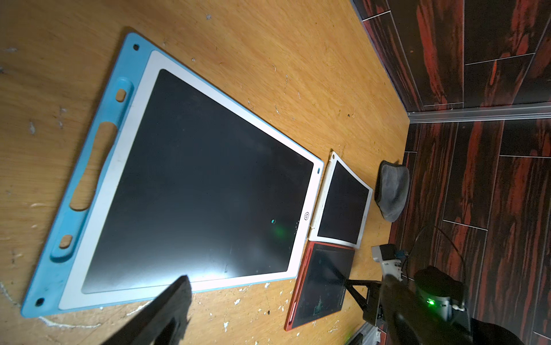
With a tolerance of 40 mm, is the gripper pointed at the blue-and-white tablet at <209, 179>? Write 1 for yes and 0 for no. 0
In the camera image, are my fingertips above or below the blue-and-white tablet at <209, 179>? below
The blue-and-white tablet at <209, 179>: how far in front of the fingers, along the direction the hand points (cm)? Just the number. 11.4
